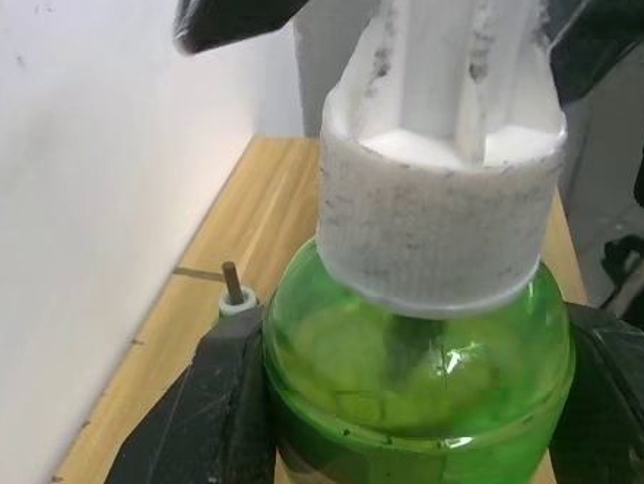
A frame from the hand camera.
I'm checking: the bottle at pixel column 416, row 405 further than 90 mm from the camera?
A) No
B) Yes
A

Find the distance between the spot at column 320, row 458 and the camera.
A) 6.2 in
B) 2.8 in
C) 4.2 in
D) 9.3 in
B

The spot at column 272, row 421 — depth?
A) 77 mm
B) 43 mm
A

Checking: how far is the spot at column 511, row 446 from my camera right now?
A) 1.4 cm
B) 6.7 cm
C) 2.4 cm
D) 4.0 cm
B

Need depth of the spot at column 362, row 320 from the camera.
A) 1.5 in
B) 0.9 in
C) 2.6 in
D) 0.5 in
C

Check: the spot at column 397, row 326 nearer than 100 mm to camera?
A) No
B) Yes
B

